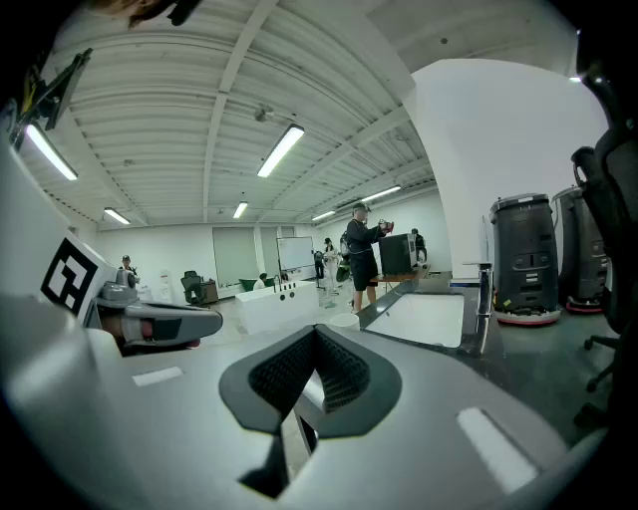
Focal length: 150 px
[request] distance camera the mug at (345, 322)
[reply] 39 cm
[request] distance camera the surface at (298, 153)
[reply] 247 cm
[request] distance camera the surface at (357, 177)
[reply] 374 cm
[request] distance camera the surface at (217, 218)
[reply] 452 cm
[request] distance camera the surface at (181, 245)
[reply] 395 cm
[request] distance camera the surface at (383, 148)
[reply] 252 cm
